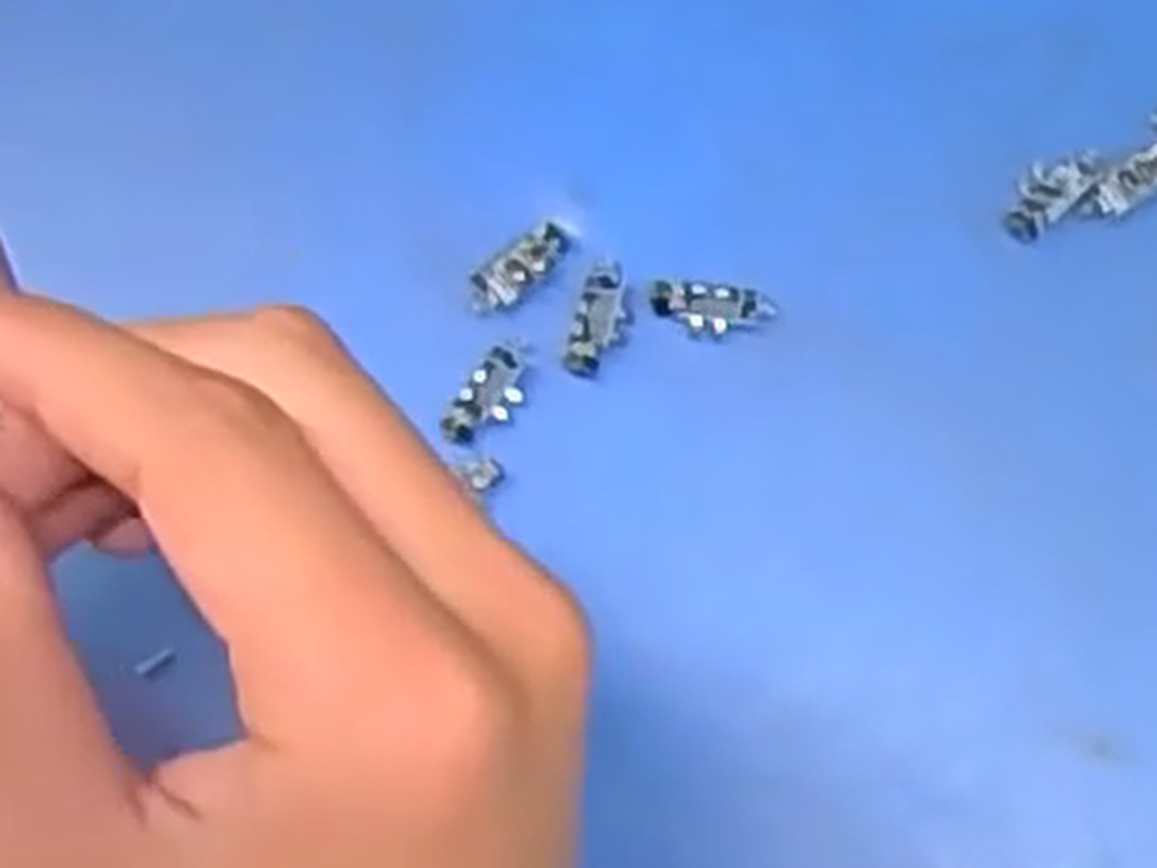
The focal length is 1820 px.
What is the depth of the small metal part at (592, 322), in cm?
40.9
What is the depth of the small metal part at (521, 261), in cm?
41.4
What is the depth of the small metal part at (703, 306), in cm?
41.0
